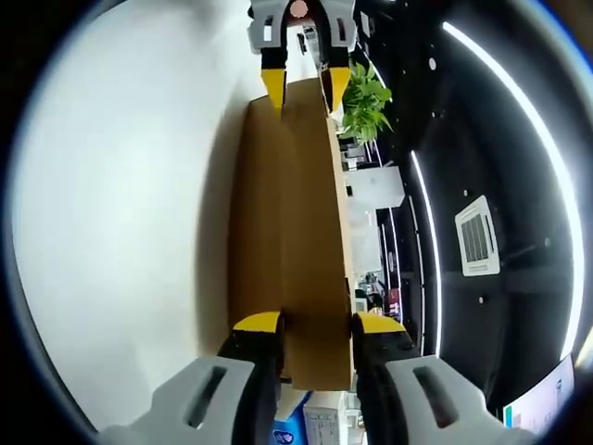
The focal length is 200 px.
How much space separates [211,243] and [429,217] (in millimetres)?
4370

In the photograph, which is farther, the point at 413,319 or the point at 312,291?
the point at 413,319

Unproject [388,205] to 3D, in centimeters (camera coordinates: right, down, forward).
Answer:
(240.8, -64.5, 568.4)

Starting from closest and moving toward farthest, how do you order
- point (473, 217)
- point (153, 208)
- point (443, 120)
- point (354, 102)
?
point (153, 208)
point (354, 102)
point (473, 217)
point (443, 120)

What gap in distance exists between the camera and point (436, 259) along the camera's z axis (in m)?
3.375

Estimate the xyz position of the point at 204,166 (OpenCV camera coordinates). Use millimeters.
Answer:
(-85, -48, 134)

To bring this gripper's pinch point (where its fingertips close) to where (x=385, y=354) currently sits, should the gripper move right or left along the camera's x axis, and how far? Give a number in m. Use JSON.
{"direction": "right", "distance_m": 0.018}

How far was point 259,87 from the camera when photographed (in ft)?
0.791

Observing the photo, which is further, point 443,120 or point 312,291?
point 443,120

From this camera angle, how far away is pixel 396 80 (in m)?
3.493

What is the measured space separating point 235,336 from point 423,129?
437.9cm

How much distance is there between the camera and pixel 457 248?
2.633 m

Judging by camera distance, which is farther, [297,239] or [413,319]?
[413,319]

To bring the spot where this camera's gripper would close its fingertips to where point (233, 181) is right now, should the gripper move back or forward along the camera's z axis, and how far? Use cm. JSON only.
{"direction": "forward", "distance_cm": 4.5}

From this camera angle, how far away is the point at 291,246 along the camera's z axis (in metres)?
0.117

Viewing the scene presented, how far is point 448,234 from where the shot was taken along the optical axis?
2906mm

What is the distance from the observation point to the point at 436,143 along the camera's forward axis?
282.9 centimetres

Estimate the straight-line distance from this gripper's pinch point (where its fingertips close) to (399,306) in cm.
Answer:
361.6

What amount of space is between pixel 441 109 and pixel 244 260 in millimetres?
3710

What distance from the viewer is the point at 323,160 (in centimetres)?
12.9

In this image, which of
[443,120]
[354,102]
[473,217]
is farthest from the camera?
[443,120]

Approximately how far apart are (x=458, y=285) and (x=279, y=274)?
365.8 cm

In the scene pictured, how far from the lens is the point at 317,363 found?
0.091m

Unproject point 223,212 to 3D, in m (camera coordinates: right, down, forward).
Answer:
(-0.074, -0.012, 0.156)

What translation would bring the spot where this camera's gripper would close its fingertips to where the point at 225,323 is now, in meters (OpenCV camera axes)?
(-0.078, 0.021, 0.002)

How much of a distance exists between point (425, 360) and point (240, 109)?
0.262m

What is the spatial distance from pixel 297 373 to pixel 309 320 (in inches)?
1.42
